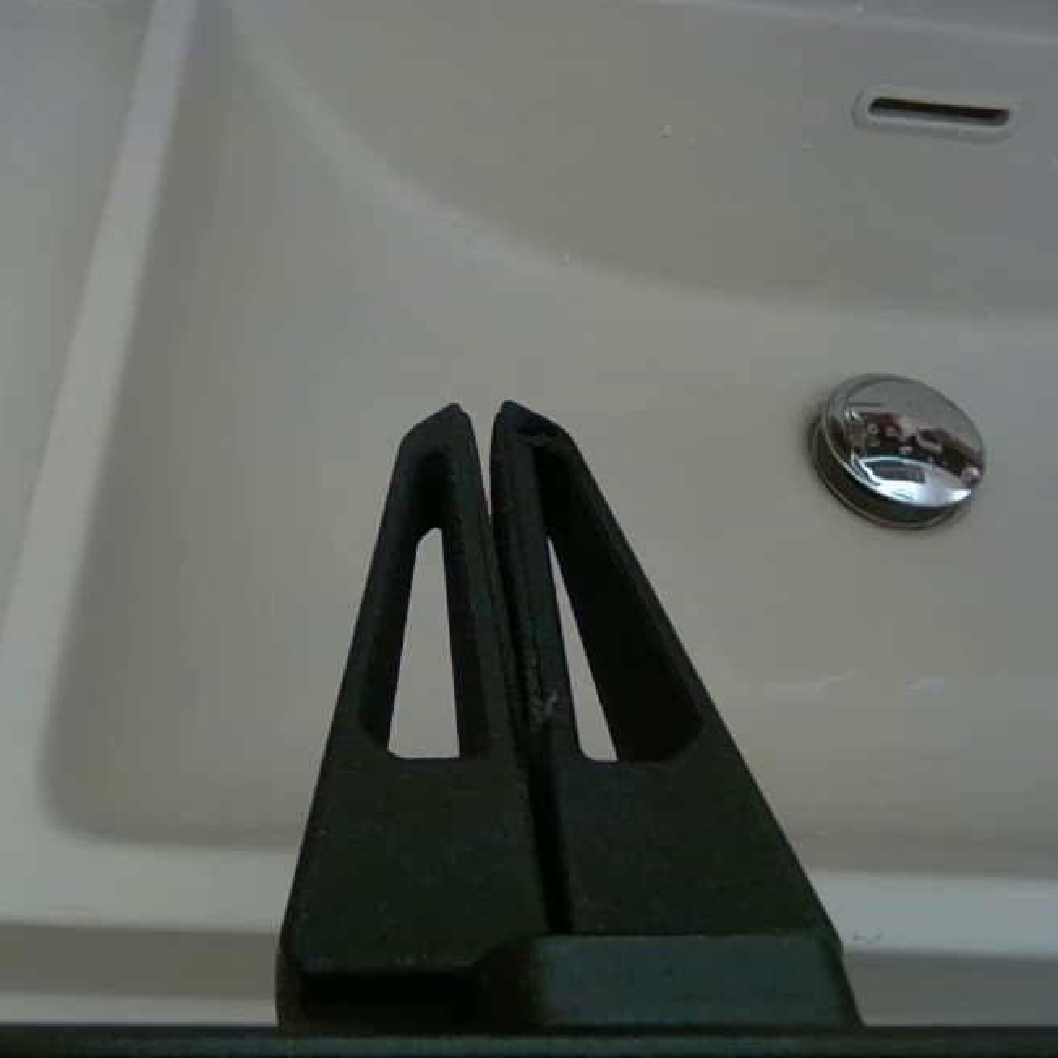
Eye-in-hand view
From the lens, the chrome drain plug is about 426 millimeters away.
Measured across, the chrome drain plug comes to 67 millimeters.
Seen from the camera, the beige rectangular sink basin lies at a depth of 437 millimeters.
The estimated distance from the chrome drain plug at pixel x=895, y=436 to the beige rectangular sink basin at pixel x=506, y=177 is 193 millimeters.
